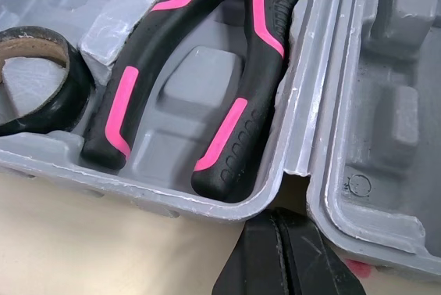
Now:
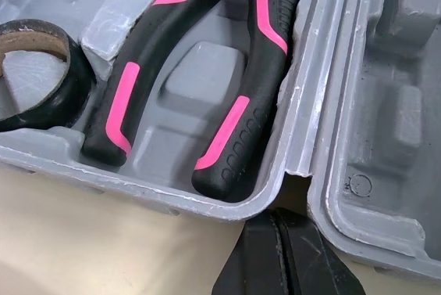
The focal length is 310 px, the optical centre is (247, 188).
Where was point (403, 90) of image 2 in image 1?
[399, 90]
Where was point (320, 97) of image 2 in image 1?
[317, 98]
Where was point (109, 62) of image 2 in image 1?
[108, 66]
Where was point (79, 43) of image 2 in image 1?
[78, 49]
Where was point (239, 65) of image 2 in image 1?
[236, 69]
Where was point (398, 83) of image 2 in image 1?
[394, 84]
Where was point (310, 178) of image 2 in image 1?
[308, 177]
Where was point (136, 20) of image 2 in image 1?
[135, 26]
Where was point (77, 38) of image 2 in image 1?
[76, 44]
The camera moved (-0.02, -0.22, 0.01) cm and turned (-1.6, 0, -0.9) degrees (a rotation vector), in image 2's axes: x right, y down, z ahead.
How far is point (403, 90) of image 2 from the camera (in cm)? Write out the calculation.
Same point in image 1: (399, 90)
Lens distortion: small
Without the rotation = (399, 90) rotated by (1.6, 0, 0.9) degrees = (402, 83)
Shift in y = 83 - 90 = -7 px, too small to triangulate
Depth by eye ≈ 10.4 cm
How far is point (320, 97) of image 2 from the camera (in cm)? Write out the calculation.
Same point in image 1: (317, 98)
Lens distortion: small
Without the rotation = (317, 98) rotated by (1.6, 0, 0.9) degrees = (319, 90)
Shift in y = 90 - 97 = -7 px, too small to triangulate
Depth by eye ≈ 9.0 cm
